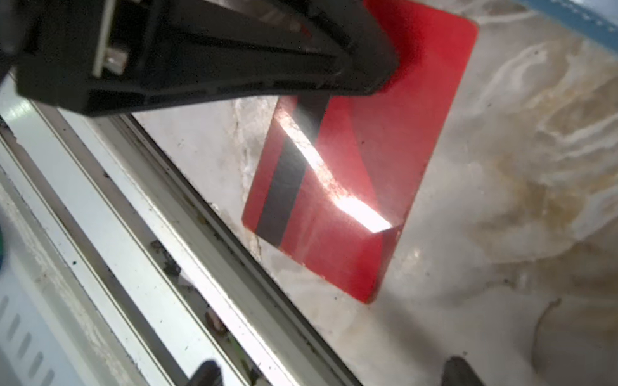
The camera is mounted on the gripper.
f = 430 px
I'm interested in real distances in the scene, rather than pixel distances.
Judging from the image, how far is the point at (187, 166) from the point at (283, 258)? Roughly is fine.
Around 0.05 meters.
What is the depth value of the point at (385, 181)? Roughly is fine.
Around 0.13 meters.
What's farther from the viewpoint: the point at (159, 187) or the point at (441, 143)?
The point at (159, 187).
